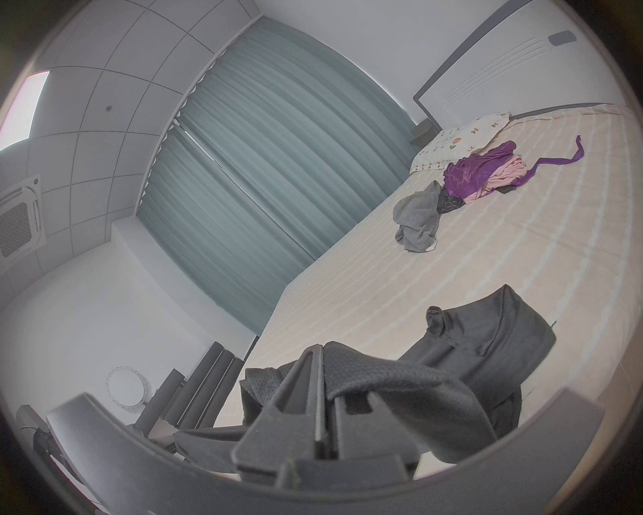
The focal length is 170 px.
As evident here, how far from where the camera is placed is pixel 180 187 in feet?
5.611

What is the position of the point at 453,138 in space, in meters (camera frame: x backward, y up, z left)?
(-0.657, 0.628, -0.698)

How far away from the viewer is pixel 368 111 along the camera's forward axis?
4.220 ft

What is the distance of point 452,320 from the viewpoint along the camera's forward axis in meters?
0.240

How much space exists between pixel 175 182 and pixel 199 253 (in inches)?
38.54

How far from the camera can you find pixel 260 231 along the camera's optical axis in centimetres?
182.5

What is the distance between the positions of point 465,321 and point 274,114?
78.34 inches

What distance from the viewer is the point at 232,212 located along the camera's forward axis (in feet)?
5.805

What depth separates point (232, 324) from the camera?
7.644 feet

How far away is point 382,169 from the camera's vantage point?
1.480 m

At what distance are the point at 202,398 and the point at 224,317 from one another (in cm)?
116.4

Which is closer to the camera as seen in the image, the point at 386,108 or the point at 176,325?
the point at 386,108

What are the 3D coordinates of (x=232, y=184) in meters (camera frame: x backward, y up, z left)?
(-1.653, 0.784, 0.943)

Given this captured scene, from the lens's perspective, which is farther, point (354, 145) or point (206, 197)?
point (206, 197)

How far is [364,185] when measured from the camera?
5.099 feet

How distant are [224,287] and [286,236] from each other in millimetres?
1228

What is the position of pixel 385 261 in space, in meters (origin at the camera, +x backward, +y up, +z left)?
(-0.610, -0.012, -0.237)

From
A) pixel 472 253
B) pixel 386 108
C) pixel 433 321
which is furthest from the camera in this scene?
pixel 386 108

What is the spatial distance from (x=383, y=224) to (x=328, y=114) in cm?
124.7

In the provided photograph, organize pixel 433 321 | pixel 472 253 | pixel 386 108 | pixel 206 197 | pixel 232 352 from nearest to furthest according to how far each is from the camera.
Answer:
pixel 433 321
pixel 472 253
pixel 386 108
pixel 206 197
pixel 232 352

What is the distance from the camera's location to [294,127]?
4.571ft

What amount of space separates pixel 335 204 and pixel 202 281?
212.2 cm

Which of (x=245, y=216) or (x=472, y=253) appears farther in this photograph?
(x=245, y=216)
